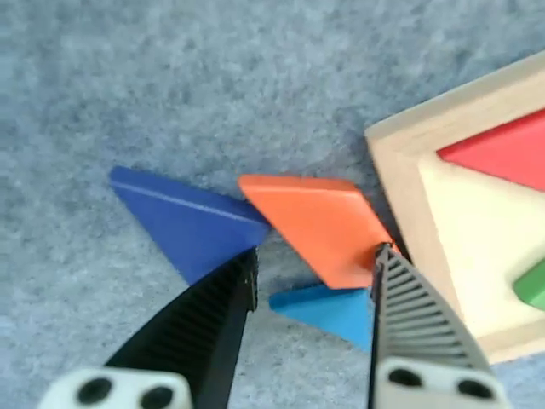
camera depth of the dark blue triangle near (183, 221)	4.1 inches
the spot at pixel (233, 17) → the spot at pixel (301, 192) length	1.6 inches
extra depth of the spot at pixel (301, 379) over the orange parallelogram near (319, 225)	2.6 inches
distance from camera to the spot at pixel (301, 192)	3.7 inches
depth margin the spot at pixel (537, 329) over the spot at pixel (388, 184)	1.8 inches
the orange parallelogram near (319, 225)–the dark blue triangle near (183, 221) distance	1.4 inches
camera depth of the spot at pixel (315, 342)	5.9 inches
